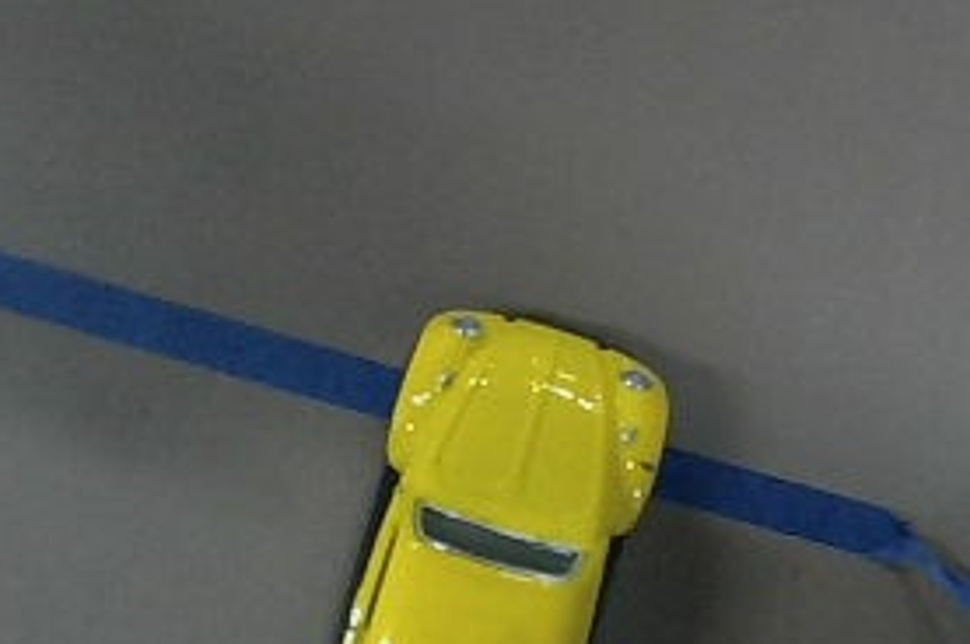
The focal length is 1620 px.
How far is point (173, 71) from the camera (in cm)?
29.5
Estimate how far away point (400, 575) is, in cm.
27.5
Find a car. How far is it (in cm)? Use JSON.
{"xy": [530, 428], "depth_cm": 28.1}
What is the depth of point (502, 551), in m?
0.276
